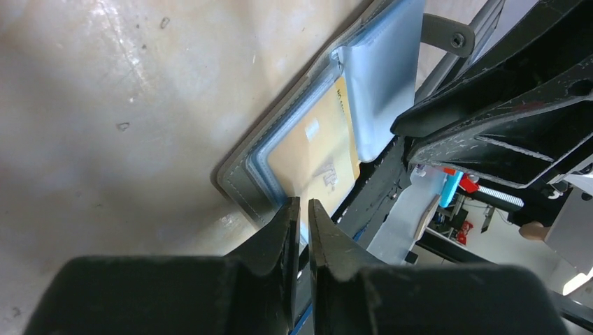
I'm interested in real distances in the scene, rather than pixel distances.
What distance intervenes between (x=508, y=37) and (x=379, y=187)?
6.65 inches

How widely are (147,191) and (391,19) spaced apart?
0.136 m

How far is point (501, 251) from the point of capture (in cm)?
475.1

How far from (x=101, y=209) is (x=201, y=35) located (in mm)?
56

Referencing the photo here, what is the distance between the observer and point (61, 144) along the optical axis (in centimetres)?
6.8

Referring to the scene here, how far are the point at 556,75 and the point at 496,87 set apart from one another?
1.21 inches

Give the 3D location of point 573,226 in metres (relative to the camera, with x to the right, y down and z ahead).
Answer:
(0.749, 0.163, 0.823)

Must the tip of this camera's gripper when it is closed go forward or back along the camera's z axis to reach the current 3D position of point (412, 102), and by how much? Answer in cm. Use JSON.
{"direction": "forward", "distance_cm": 6.7}

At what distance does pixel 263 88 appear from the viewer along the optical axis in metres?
0.115

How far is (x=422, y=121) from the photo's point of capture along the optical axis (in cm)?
18.2

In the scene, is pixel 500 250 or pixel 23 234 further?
pixel 500 250

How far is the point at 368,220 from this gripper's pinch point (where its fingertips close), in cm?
18.2

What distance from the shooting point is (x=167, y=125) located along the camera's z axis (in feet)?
0.290

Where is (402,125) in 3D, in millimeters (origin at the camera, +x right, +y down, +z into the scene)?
(61, -25, 183)

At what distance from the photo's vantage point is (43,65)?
6.1cm

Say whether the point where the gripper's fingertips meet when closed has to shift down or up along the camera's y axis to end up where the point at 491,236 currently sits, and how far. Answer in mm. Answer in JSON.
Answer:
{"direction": "down", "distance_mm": 1063}

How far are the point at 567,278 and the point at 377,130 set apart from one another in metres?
6.625

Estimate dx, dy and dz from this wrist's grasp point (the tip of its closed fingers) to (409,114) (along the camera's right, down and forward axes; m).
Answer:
(0.064, -0.051, 0.028)

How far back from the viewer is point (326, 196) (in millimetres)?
176

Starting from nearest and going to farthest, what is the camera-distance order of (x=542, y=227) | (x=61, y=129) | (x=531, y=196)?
(x=61, y=129)
(x=542, y=227)
(x=531, y=196)

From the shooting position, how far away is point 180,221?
0.351 ft

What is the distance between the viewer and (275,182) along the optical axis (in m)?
0.130

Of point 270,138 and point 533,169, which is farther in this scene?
point 533,169

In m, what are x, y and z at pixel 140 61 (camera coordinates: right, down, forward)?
(-0.041, -0.027, 0.075)

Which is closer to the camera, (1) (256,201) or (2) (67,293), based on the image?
(2) (67,293)

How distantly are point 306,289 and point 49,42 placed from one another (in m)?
0.223

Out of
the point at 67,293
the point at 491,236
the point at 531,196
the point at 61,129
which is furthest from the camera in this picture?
the point at 491,236
